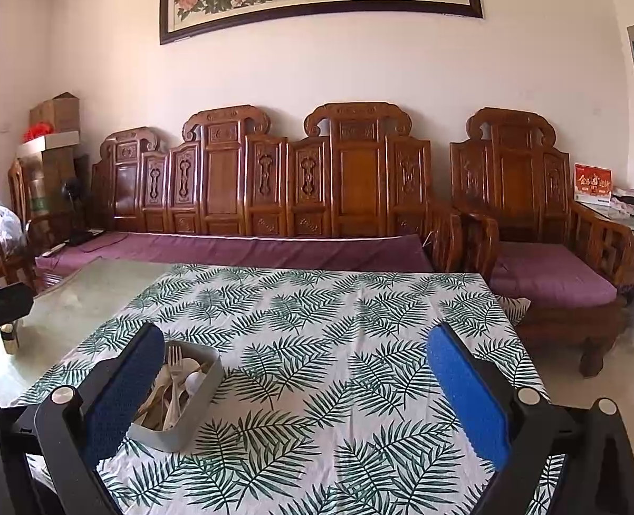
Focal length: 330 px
**Question:** Find the depth of pixel column 191, row 272. [feet]
**Answer:** 3.2 ft

**Question:** please estimate depth for pixel column 506, row 279
[feet]
**Answer:** 3.3 ft

**Question:** From the camera's point of view, is pixel column 431, row 260 more than 1.7 ft away?
**Answer:** yes

